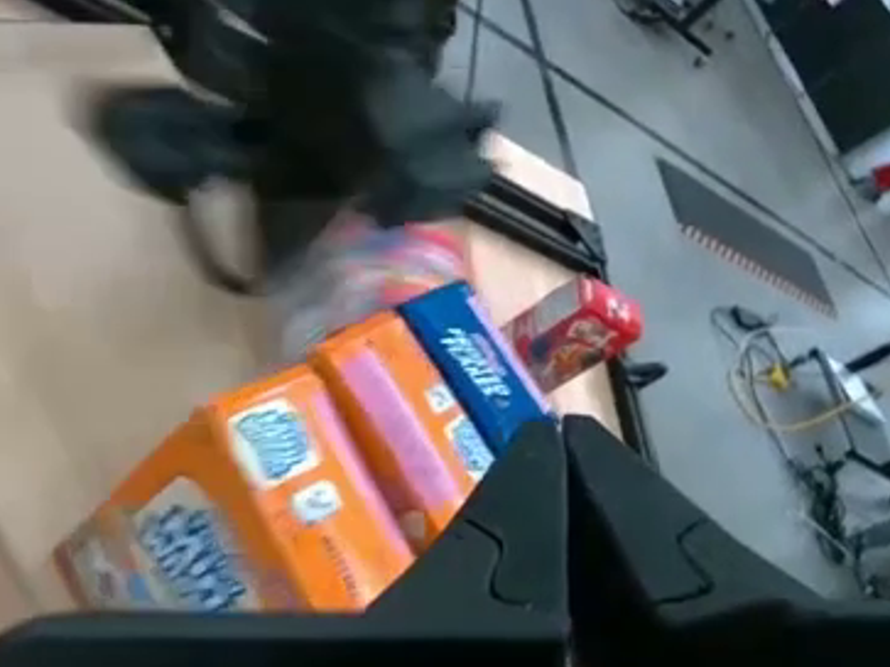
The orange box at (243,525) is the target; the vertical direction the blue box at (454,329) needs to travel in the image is down.
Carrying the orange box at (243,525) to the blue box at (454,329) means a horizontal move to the right in the frame.
